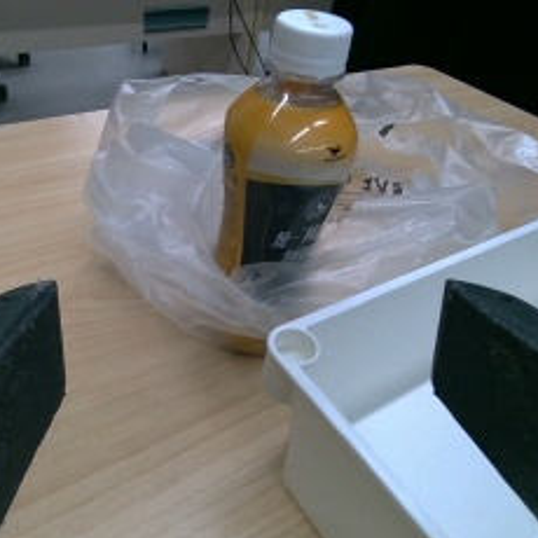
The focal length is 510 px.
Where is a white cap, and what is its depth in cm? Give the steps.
Location: (312, 33)
Edges: (273, 37), (349, 49)
Size in pixels = sqrt((349 - 273)^2 + (49 - 37)^2) = 77 px
Actual size ≈ 2.9 cm
Depth = focal length * actual size / size in pixels = 510 * 2.9 / 77 = 19.2 cm
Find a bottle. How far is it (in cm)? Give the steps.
Location: (291, 134)
Edges: (226, 138), (354, 147)
Size in pixels = sqrt((354 - 226)^2 + (147 - 138)^2) = 128 px
Actual size ≈ 5.3 cm
Depth = focal length * actual size / size in pixels = 510 * 5.3 / 128 = 21.1 cm
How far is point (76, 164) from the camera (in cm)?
41.5
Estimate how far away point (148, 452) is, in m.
0.235
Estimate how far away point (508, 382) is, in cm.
8.0
